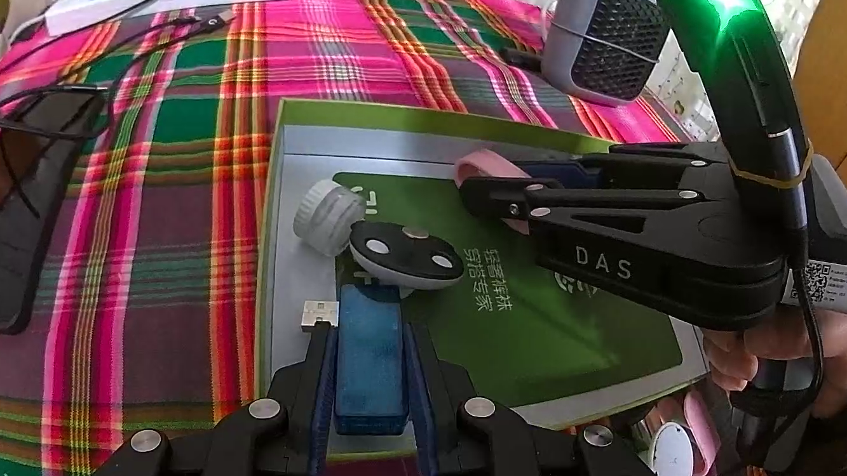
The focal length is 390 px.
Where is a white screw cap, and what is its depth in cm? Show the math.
Pixel: (326, 217)
Opposite edges: (309, 247), (345, 186)
Size in the image = √((345 - 309)² + (247 - 186)²) = 71 px
True size ≈ 2.8 cm
Depth = focal length · true size / size in the image = 390 · 2.8 / 71 = 15.4 cm
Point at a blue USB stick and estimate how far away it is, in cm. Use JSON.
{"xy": [370, 360], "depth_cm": 12.1}
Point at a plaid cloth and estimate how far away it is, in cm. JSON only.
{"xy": [164, 157], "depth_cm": 18.2}
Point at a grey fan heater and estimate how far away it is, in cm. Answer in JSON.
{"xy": [605, 46], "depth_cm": 24.7}
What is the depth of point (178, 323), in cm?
13.6
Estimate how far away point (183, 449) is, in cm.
6.5
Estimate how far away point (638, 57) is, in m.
0.254
